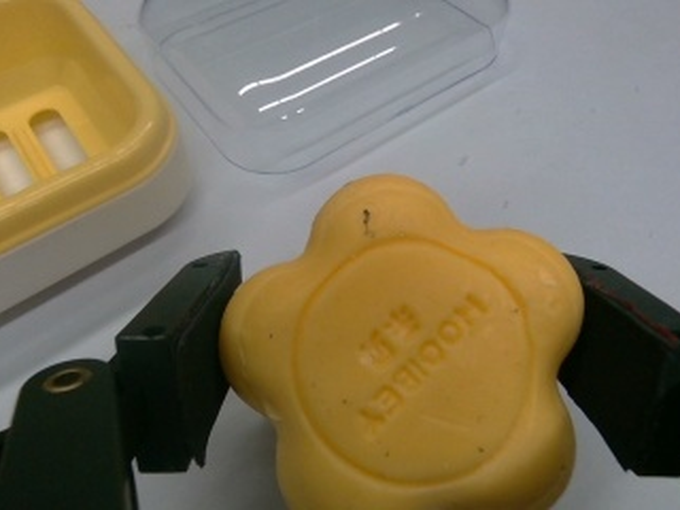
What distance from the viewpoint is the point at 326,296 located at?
0.068 meters

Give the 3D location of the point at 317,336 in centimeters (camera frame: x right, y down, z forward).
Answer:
(-0.3, 1.2, 6.8)

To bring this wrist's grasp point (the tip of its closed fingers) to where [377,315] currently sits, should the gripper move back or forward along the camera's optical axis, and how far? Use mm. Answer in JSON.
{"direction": "back", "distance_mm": 46}

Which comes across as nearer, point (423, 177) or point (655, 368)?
point (655, 368)

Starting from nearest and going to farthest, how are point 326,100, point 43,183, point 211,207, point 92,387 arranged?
point 92,387 < point 43,183 < point 211,207 < point 326,100

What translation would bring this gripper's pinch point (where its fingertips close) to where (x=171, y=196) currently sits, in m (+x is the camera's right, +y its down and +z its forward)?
(-0.060, -0.024, 0.020)

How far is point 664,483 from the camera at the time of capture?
0.107 metres

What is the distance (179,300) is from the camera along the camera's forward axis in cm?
7.6

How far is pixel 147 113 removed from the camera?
0.123 metres

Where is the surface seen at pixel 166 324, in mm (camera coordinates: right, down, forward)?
(-26, 10, 69)

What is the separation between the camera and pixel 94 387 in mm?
61

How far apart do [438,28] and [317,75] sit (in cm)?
6.2

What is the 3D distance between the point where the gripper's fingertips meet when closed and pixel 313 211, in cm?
4.8

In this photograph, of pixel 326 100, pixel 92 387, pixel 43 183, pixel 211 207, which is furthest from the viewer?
pixel 326 100

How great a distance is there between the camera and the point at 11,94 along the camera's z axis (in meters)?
0.159

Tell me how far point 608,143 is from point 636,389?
129 mm

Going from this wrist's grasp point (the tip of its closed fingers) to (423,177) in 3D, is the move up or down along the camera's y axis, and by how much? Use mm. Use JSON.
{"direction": "up", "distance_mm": 34}

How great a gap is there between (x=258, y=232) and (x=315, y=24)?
0.110 m

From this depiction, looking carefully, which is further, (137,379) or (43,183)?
(43,183)

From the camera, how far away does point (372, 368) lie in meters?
0.066

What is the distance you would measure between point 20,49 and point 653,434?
202 mm

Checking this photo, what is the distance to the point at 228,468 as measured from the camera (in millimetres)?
112

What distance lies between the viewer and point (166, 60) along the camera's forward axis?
18.7cm

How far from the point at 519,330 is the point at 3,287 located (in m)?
0.122

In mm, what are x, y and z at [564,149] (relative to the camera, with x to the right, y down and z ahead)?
(82, -39, 167)

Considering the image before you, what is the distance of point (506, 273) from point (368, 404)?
28 mm
